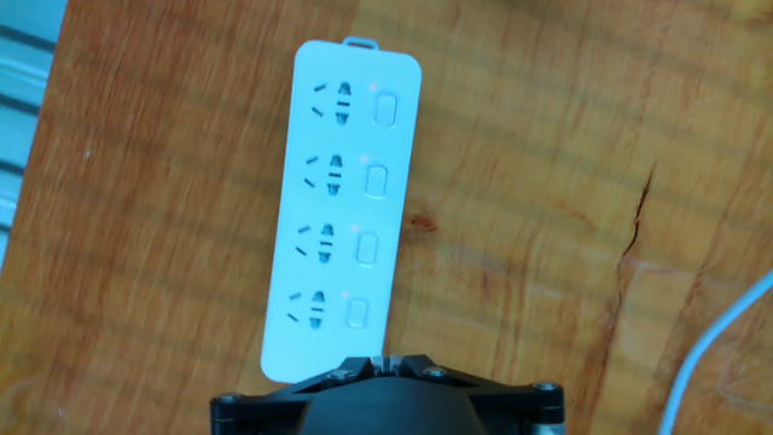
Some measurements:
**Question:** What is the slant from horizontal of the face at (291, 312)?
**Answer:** roughly 1 degree

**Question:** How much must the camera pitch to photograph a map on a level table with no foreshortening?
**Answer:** roughly 9 degrees

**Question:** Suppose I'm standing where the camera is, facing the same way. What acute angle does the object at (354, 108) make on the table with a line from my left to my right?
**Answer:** roughly 82 degrees

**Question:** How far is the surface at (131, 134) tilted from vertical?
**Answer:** roughly 90 degrees

